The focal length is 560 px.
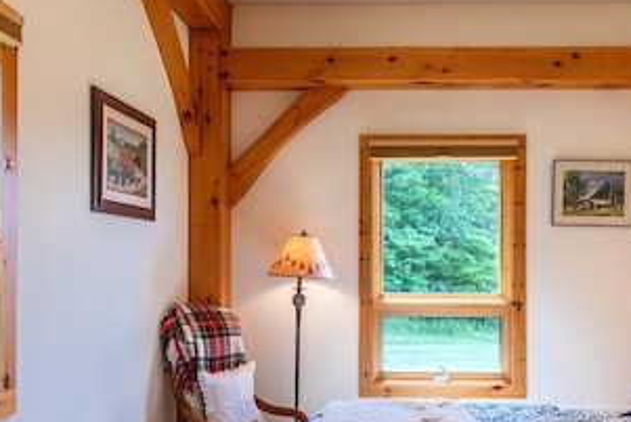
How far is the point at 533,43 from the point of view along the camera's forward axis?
359cm

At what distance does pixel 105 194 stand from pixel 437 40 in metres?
2.23

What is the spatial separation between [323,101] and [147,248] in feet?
4.92

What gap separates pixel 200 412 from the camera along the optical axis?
299cm

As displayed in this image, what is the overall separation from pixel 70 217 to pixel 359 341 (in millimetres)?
1999

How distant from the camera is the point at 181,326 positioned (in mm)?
3177

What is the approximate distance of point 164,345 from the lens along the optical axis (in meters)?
3.18

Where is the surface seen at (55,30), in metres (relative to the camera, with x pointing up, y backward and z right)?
(0.68, -2.43, -0.99)

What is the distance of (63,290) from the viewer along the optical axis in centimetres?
237

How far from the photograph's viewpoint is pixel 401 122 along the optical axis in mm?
3835

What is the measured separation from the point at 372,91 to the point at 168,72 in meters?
1.29

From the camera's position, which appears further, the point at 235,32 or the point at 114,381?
the point at 235,32

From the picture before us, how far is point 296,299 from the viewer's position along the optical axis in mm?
3674

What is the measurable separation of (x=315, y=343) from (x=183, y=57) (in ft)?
6.40

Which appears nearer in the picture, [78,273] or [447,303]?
[78,273]

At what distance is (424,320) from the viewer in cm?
375

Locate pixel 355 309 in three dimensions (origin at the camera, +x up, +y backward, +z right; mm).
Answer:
(-684, -3743, 288)

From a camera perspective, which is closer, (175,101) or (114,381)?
(114,381)

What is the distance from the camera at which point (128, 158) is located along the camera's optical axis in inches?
115

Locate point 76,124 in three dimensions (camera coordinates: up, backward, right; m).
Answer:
(0.34, -2.54, -0.97)

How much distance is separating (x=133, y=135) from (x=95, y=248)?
648mm
